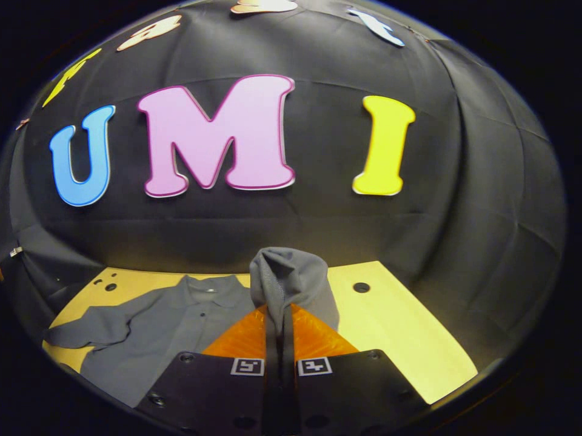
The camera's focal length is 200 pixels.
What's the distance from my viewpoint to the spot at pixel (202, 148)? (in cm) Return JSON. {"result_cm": 35.6}
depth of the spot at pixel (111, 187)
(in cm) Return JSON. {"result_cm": 33.3}
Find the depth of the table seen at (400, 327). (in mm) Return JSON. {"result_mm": 335}
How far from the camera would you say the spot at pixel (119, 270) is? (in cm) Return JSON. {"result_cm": 50.7}
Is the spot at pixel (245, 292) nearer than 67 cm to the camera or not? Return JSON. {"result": true}
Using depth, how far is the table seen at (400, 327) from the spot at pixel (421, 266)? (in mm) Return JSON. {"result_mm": 374}
